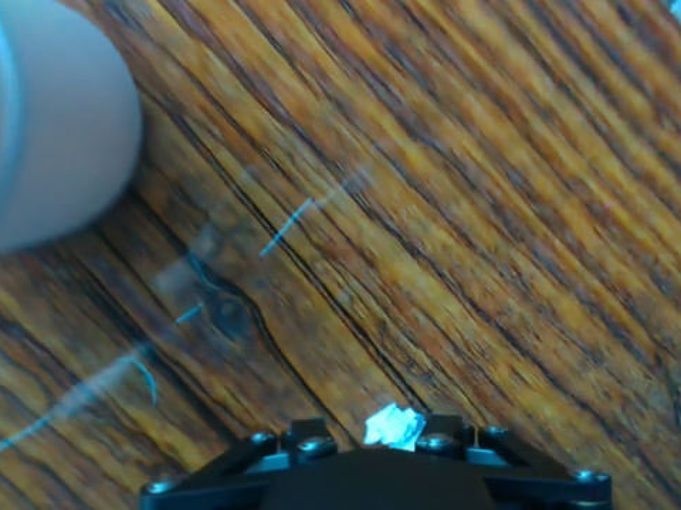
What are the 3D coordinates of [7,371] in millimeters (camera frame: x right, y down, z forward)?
(-183, 65, 372)

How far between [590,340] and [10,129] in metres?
0.29

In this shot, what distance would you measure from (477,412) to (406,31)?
213 mm

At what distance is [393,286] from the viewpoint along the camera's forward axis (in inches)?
13.88

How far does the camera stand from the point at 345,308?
356 millimetres

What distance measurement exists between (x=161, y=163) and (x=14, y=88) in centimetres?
13.2

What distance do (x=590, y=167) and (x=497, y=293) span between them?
8.5cm

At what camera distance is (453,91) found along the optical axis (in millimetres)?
336

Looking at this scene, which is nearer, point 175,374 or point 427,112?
point 427,112

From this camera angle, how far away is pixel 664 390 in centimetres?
35.2

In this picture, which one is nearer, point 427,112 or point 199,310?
point 427,112

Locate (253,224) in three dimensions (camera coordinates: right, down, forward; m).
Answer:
(-0.047, -0.017, 0.352)

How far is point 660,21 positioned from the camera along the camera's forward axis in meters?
0.33

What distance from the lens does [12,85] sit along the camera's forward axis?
217 millimetres

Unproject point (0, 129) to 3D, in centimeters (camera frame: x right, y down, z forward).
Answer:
(-10.8, -4.0, 21.3)

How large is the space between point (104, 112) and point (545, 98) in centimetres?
21.8

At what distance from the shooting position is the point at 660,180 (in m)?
0.34

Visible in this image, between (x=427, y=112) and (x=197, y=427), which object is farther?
(x=197, y=427)

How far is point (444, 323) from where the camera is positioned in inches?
13.93

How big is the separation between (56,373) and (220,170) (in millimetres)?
146

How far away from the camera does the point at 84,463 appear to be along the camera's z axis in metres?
0.38
